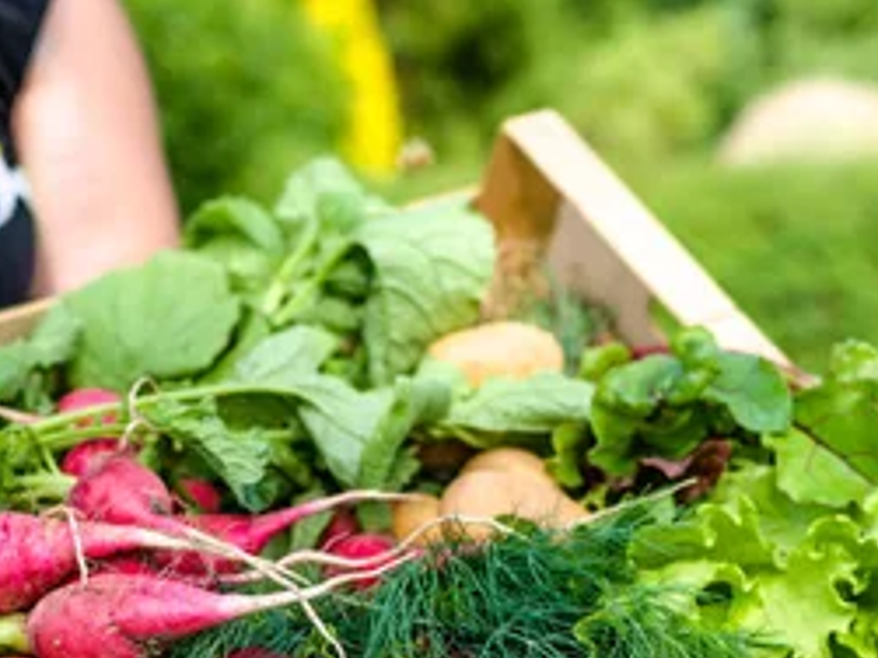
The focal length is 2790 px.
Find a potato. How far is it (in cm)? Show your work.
Pixel: (501, 351)
Opposite edges: (432, 351), (561, 351)
Size in pixels = 561 - 432 = 129 px
Actual size: about 5.5 cm
Distance = focal length * actual size / size in pixels = 2790 * 5.5 / 129 = 119.0 cm
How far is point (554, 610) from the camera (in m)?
1.009
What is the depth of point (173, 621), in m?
1.006
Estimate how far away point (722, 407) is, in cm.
110.4
